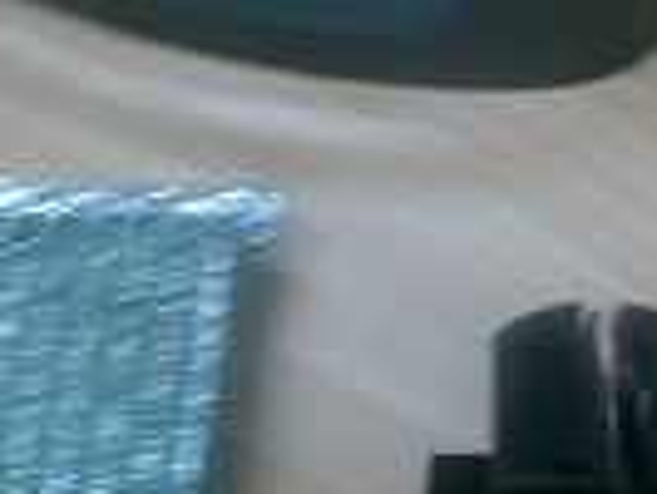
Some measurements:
The camera is separated from the spot at pixel (140, 288) by 18.8 centimeters.
Between the spot at pixel (397, 27) and the spot at pixel (274, 427), the distance is 7.6 centimeters.
Relative to the camera, the spot at pixel (442, 214) sits at a depth of 19.4 centimeters.
The distance between the lens and the spot at pixel (397, 27) is 19.9 centimeters.
The depth of the spot at pixel (274, 427) is 17.6 centimeters.
In this image, the depth of the spot at pixel (150, 219) is roughly 19.5 centimeters.
